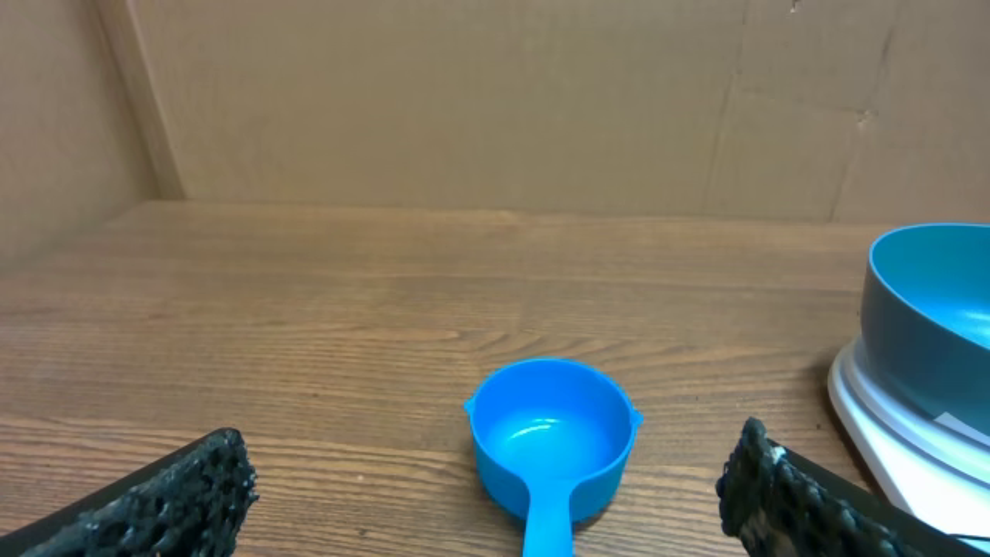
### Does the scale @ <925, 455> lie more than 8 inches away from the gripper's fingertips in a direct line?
yes

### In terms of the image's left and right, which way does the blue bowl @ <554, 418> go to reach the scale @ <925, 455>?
right

